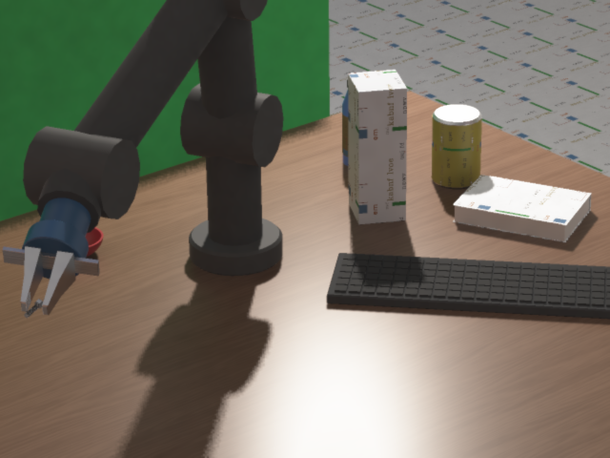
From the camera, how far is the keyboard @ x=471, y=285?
Approximately 2.71 m

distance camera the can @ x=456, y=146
Approximately 3.00 m

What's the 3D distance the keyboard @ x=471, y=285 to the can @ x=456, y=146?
Approximately 0.35 m

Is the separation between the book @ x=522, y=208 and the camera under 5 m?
Yes

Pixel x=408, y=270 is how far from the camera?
Approximately 2.76 m

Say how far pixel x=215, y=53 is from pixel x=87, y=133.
Approximately 0.26 m

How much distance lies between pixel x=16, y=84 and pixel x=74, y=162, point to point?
Approximately 0.77 m

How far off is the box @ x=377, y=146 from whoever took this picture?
Approximately 2.88 m

